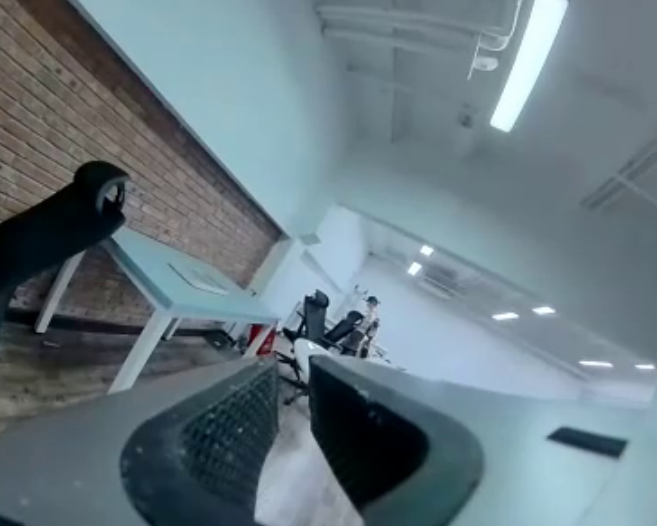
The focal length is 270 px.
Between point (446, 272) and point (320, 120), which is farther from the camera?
point (446, 272)

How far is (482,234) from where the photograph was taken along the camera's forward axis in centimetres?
290.2

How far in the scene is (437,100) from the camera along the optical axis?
219.3cm

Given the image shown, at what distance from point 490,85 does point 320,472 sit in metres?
3.286

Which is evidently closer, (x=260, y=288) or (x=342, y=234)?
(x=260, y=288)

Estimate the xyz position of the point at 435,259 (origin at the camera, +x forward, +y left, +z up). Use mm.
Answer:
(6282, -2510, 47)

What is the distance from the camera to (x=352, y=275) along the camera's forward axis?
7.308 meters

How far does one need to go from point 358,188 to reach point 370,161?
1.338 ft

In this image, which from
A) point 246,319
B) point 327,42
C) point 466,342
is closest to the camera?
point 246,319

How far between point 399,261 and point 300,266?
3522 mm

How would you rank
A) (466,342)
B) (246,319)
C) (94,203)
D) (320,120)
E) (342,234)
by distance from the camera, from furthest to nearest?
(466,342) → (342,234) → (320,120) → (246,319) → (94,203)

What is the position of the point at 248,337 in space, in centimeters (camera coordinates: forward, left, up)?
(330.6, 98.2, -94.4)

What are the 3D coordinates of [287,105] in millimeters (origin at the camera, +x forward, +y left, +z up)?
(1889, 301, 1228)

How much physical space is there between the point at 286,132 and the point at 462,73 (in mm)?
1630

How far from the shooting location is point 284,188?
2.480 meters

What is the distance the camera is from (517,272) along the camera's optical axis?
276.5 cm

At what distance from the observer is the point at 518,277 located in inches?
108.43

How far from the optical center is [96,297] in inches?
53.87

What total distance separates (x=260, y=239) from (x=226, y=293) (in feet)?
4.614

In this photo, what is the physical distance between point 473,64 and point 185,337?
3.276m

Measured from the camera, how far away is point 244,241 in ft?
8.461

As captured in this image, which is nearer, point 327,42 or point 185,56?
point 185,56

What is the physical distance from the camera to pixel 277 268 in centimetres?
312.1
